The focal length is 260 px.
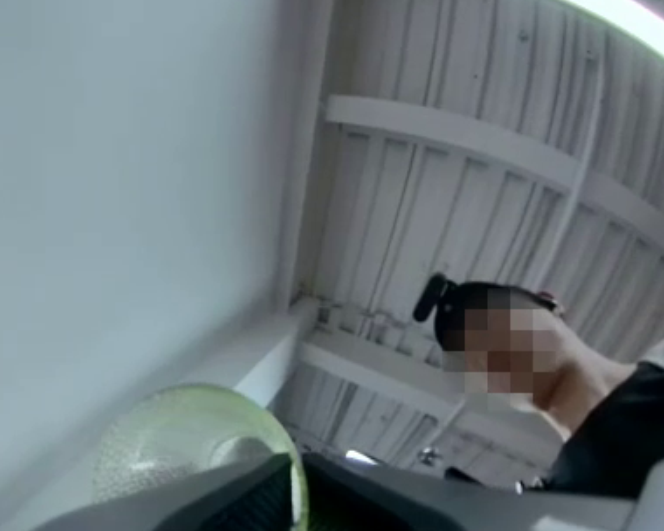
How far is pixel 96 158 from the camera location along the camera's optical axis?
1.705ft

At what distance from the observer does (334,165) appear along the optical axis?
69.49 inches

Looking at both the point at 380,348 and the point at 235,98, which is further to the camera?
the point at 380,348

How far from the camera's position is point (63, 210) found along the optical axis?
46.2cm

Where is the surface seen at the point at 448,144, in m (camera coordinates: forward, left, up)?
(1.329, -0.599, 0.631)

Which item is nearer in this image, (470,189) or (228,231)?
(228,231)

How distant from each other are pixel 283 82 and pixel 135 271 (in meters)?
1.094

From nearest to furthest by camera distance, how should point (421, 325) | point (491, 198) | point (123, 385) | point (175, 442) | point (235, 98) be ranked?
point (175, 442) < point (123, 385) < point (235, 98) < point (491, 198) < point (421, 325)

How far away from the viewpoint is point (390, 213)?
177.2 cm

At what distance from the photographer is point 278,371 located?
1.595 m

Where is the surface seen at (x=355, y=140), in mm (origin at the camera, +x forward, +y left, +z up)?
(1707, -165, 807)

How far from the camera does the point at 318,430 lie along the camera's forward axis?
254.6 centimetres

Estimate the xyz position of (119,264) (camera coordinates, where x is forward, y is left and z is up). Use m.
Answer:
(0.651, 0.639, 0.032)

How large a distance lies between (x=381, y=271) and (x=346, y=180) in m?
0.660

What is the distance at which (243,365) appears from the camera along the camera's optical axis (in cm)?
122.8

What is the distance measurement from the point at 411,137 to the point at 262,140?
0.912 m

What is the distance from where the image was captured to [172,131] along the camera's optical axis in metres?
0.727

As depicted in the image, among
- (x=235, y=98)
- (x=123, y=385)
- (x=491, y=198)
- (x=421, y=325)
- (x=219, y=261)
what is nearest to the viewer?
(x=123, y=385)

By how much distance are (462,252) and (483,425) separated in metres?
1.216

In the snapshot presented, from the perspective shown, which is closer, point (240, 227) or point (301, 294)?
point (240, 227)

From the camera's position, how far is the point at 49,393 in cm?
43.3

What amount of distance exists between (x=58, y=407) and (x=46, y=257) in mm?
482

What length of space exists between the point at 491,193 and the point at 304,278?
1.357 meters
